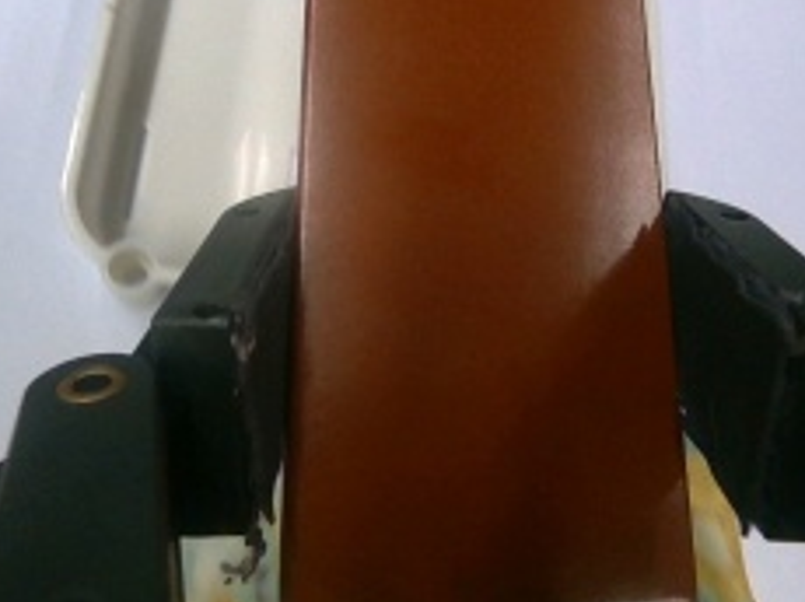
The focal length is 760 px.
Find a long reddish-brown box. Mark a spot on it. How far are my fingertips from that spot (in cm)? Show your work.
Where the fingertips would meet: pixel (464, 260), depth ≈ 11.2 cm
Long reddish-brown box: pixel (484, 505), depth ≈ 7.7 cm
Forward = object depth − fingertip depth = 7.7 − 11.2 = -3.5 cm
Right of the fingertips ≈ -0.1 cm
Down from the fingertips ≈ 2.3 cm
Straight-line distance = √(forward² + right² + down²) = √((-3.5)² + (-0.1)² + 2.3²) = 4.2 cm
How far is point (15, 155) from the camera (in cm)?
26.3
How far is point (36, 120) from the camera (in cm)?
26.8
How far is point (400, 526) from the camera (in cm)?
7.7
